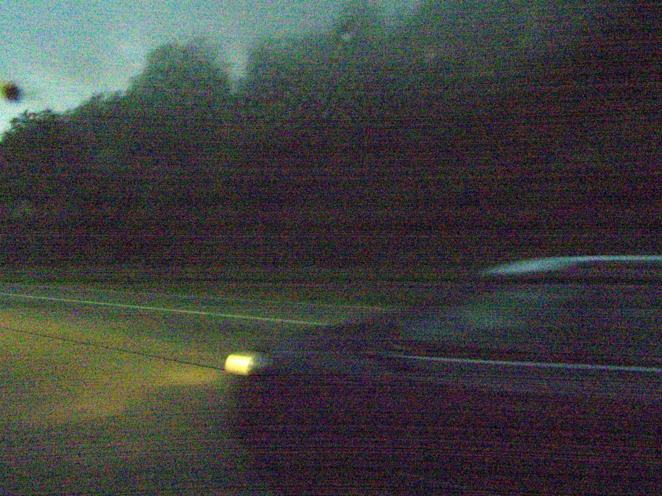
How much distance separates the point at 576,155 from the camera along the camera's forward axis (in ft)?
65.6

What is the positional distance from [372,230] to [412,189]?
3.78 m

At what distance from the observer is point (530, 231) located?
21.0m

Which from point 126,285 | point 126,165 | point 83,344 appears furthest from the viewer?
point 126,165

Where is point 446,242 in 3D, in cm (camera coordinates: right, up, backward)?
(635, 27, -2266)

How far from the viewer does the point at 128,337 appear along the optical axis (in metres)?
7.82

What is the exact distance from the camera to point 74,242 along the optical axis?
39.1 meters

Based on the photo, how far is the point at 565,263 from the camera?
17509 mm

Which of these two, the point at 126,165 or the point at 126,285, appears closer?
the point at 126,285

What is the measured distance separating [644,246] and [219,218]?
2614 centimetres

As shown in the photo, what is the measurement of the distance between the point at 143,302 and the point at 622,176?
902 inches

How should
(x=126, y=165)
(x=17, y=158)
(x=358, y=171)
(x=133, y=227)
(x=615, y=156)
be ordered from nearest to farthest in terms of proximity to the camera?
(x=615, y=156) → (x=358, y=171) → (x=133, y=227) → (x=126, y=165) → (x=17, y=158)

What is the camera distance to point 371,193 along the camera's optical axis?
1048 inches

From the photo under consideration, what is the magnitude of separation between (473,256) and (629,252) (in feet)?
22.8

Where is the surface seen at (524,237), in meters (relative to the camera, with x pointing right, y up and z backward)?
(9.97, 0.51, -21.32)

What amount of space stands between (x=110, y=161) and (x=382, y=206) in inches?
1053

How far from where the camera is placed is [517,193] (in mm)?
22473

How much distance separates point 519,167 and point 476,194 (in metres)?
3.24

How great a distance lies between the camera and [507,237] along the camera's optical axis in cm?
2333

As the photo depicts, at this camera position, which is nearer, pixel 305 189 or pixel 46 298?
pixel 46 298

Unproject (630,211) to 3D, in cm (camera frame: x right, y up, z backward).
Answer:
(1468, 171, -2040)

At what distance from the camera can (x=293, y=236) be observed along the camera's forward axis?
2806 centimetres

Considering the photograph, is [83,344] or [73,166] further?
[73,166]
